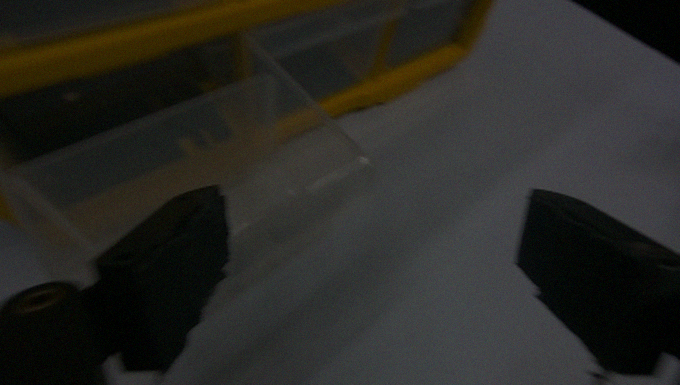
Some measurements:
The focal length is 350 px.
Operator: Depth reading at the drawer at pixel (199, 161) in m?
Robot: 0.194 meters
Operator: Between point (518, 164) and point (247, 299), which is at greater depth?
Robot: point (518, 164)
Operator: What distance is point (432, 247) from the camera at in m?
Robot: 0.249 meters
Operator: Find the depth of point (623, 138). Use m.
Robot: 0.356 meters
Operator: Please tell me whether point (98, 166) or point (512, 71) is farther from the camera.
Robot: point (512, 71)
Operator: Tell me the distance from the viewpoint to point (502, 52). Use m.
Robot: 0.407 meters
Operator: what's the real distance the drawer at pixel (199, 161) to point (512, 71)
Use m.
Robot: 0.355 meters
